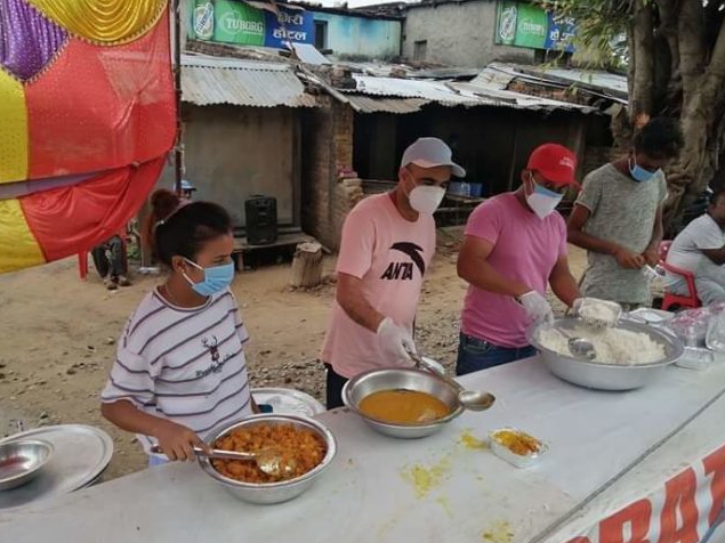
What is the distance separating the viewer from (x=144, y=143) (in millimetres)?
2229

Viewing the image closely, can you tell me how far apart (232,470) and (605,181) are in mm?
2428

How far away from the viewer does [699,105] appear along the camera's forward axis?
3971 mm

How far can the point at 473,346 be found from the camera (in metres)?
2.40

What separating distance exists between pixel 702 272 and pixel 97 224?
422 centimetres

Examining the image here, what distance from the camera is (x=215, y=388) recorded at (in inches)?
64.9

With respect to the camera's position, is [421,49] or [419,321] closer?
[419,321]

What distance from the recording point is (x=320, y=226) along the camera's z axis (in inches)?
336

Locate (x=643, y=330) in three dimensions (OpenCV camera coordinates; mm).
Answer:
(1148, 240, 2193)

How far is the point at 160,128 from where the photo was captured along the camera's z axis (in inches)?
91.6

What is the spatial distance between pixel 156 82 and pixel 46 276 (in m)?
5.95

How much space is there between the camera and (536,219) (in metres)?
2.25

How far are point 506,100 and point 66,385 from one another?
7.51 metres

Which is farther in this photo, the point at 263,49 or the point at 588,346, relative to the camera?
the point at 263,49

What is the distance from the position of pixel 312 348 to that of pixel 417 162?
11.1ft

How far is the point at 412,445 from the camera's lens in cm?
153

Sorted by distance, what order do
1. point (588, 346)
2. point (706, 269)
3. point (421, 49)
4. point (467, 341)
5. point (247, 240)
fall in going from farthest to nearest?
point (421, 49) → point (247, 240) → point (706, 269) → point (467, 341) → point (588, 346)

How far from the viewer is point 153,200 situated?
1701 millimetres

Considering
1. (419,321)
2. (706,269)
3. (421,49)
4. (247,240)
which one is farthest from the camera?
(421,49)

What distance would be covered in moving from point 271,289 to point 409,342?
5.29 m

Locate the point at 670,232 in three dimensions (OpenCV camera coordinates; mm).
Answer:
(3397, -434, 5896)

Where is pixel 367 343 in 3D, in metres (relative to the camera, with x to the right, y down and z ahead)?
(0.02, 0.29, 2.15)

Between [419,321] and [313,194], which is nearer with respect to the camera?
[419,321]
